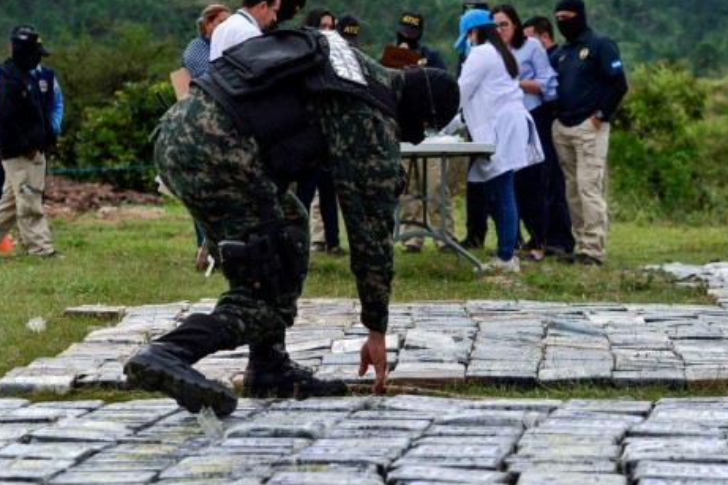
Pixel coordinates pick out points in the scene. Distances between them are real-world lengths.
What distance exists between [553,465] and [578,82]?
7.14 m

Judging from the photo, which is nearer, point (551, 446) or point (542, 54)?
point (551, 446)

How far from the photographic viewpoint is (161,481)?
480 centimetres

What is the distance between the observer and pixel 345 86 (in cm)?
595

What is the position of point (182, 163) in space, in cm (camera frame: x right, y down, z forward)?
(-70, -31, 607)

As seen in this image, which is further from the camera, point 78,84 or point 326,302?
point 78,84

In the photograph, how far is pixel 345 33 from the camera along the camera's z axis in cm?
1195

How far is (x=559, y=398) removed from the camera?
6.67 meters

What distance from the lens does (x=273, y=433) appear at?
5589 millimetres

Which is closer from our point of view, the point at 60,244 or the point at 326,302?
the point at 326,302

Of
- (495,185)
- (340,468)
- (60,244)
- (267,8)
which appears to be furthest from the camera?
(60,244)

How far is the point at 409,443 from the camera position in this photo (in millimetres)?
5402

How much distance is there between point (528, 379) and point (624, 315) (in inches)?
84.0

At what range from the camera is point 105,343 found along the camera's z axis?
813 centimetres

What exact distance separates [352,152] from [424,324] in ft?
8.80

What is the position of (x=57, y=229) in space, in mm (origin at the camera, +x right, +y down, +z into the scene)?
(-3049, -125, 15622)

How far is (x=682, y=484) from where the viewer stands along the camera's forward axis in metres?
4.71

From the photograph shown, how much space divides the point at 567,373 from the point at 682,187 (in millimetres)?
12192

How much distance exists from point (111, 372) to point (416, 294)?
3.22 m

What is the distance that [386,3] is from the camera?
52.4m

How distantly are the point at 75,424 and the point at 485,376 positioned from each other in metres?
1.95

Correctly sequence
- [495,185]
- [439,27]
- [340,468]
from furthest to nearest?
[439,27], [495,185], [340,468]

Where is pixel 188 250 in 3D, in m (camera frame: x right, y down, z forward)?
(-1.47, 0.07, 13.10)
